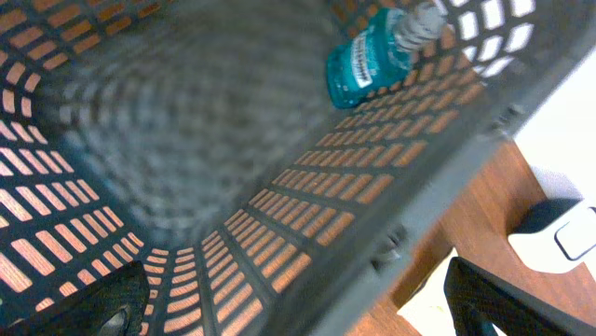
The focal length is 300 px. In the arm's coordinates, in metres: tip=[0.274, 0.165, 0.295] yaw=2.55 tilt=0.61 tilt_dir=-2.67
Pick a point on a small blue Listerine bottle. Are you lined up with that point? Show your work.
Small blue Listerine bottle: pixel (369, 63)
Where the gripper would land if lowered straight down: (220, 212)
Offset right in the image ≈ 0.136 m
Offset up in the image ≈ 0.159 m
Image right, in the arm's axes = (cos(yaw), sin(yaw)) = (cos(2.55), sin(2.55)) = (-0.830, 0.558)
Image up, in the arm's axes = (-sin(yaw), cos(yaw)) = (-0.558, -0.830)
Move = offset right · image right + offset up · image up = 0.136 · (-0.830, 0.558) + 0.159 · (-0.558, -0.830) = (-0.202, -0.056) m
Goal = tip + move = (0.274, 0.165) + (-0.202, -0.056) = (0.072, 0.109) m
Distance to move = √((-0.202)² + (-0.056)²) = 0.210 m
Lined up (within 0.02 m)? 0.210 ≥ 0.02, so no
